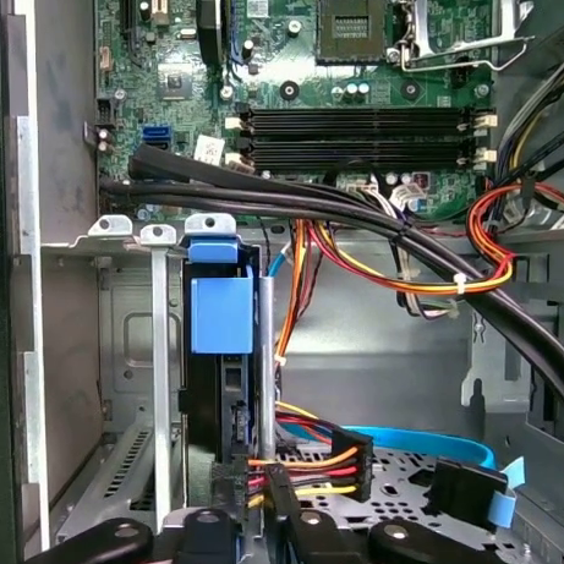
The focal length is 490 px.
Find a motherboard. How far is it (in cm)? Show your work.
Pixel: (288, 86)
Edge pixels: (97, 105), (489, 105)
Apparent size = 489 - 97 = 392 px
Actual size ~ 24.2 cm
Depth = focal length * actual size / apparent size = 490 * 24.2 / 392 = 30.2 cm
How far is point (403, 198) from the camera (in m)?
0.291
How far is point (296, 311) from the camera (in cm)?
25.5
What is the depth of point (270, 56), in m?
0.298
